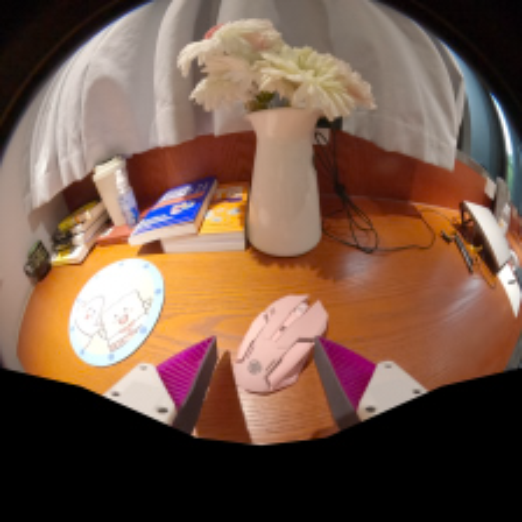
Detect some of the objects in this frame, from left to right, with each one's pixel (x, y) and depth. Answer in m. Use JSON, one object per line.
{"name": "round cartoon coaster", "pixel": [120, 306], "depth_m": 0.253}
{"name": "blue book", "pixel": [180, 210], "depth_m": 0.342}
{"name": "white artificial flower", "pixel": [213, 92], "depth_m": 0.173}
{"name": "yellow book", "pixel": [224, 220], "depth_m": 0.345}
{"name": "pink computer mouse", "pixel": [273, 353], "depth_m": 0.169}
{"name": "white vase", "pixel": [283, 213], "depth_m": 0.281}

